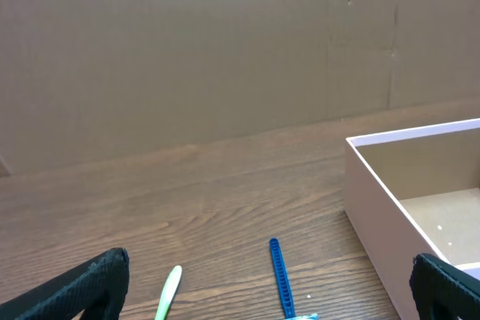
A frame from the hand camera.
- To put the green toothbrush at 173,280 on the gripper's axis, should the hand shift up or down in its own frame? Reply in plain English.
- In the end effector's frame, the vertical direction toward the green toothbrush at 173,280 is down.
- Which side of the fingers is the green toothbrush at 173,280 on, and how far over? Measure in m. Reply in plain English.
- The side offset from the fingertips to the green toothbrush at 173,280 works out to 0.102 meters to the left.
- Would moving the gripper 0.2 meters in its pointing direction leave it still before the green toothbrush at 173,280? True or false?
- false
